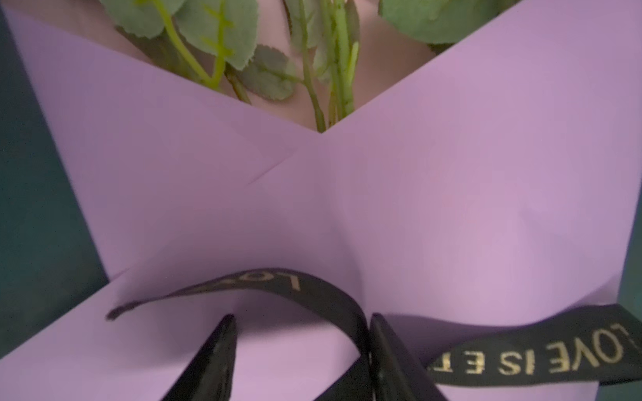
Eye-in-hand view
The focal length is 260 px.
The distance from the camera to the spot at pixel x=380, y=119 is 8.9 centimetres.
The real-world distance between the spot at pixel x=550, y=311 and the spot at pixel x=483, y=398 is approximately 4.4 centimetres.
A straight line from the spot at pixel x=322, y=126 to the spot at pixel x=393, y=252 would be 5.3 centimetres long.
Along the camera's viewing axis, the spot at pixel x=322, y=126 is 10.3 centimetres out.
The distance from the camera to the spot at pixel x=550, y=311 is 11.5 centimetres.
